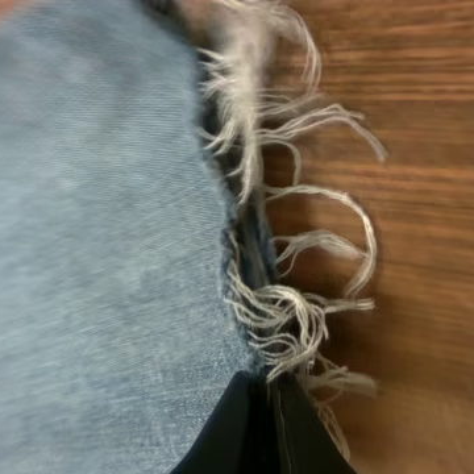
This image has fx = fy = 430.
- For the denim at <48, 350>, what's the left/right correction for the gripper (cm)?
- left by 7 cm
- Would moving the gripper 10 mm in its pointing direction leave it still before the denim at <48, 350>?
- yes
